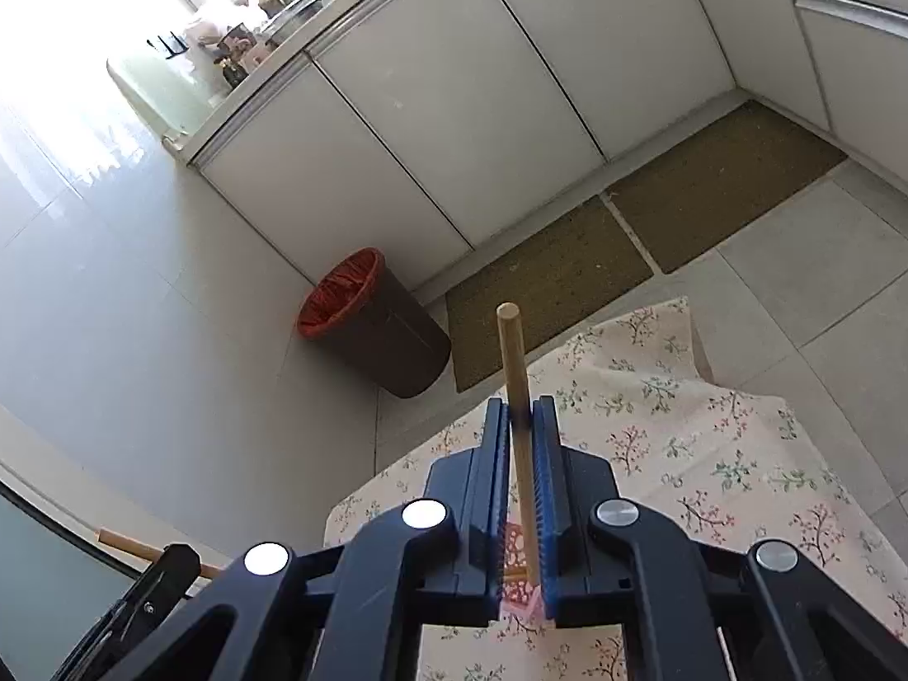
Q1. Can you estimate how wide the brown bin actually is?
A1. ~8.4 inches

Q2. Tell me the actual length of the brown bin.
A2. ~14.5 inches

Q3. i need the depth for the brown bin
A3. ~40.5 inches

